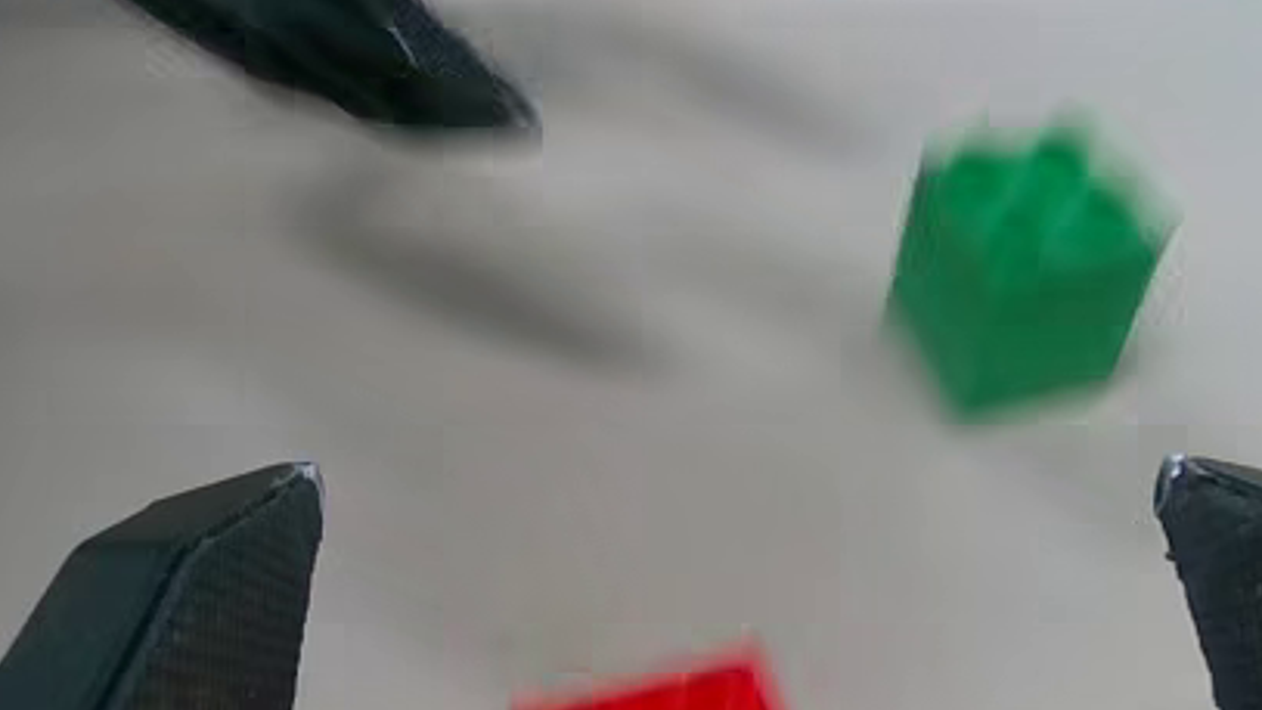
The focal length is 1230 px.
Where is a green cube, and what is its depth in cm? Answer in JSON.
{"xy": [1030, 252], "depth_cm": 18.9}
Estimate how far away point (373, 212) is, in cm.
24.6
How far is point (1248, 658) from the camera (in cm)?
8.9
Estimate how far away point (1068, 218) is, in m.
0.193
